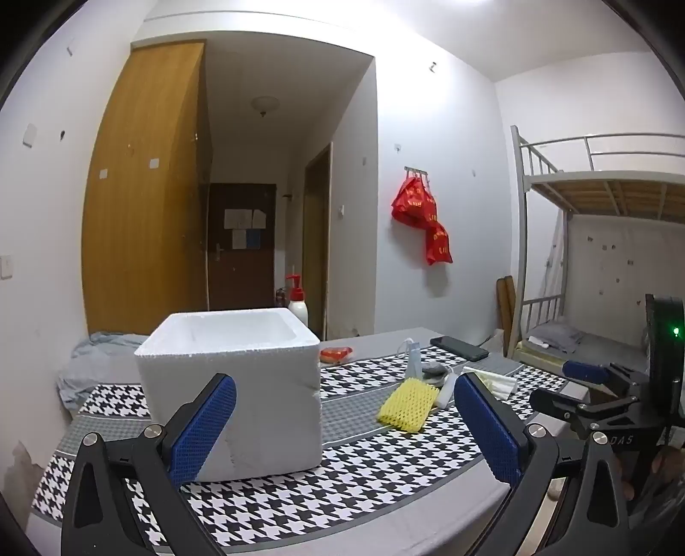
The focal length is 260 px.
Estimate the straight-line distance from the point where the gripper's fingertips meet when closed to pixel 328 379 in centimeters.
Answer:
39.6

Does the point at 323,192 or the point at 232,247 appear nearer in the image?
the point at 323,192

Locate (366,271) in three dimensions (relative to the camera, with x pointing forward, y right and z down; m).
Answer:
(1.753, 0.145, -0.177)

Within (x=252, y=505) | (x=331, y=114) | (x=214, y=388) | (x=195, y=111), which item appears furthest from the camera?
(x=331, y=114)

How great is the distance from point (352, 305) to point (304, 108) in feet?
7.058

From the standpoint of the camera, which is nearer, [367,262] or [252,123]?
[367,262]

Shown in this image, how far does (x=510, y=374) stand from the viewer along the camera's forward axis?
49.4 cm

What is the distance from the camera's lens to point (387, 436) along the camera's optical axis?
33.1 centimetres

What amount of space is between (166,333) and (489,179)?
2.574 m

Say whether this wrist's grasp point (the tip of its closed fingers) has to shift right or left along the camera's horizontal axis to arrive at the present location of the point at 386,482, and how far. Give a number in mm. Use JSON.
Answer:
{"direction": "right", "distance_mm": 48}

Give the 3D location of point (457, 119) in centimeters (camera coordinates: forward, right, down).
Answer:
(172.8, 96.3, -152.4)

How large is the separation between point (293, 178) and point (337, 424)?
3690 millimetres

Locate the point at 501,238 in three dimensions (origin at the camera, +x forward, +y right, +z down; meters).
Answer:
(2.152, 1.496, -0.563)

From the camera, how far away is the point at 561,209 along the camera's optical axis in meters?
1.565

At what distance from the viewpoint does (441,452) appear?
0.287 metres

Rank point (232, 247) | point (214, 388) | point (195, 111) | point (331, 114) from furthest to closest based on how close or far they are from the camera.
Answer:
point (232, 247)
point (331, 114)
point (195, 111)
point (214, 388)

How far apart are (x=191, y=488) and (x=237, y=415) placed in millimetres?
125

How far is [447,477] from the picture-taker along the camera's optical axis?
24.0 cm

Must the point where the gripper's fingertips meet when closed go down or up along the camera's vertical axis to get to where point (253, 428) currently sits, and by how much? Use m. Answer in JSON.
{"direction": "down", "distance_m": 0.093}

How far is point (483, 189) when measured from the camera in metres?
1.960

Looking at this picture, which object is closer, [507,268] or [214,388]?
[214,388]

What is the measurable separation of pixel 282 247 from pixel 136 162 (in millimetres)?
2971

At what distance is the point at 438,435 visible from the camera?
1.061ft

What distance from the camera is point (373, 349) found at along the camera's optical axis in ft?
2.223

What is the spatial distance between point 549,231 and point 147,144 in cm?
315.2

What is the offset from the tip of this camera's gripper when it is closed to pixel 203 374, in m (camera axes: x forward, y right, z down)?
(0.068, -0.122, 0.031)

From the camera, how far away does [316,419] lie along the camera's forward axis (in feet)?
0.829
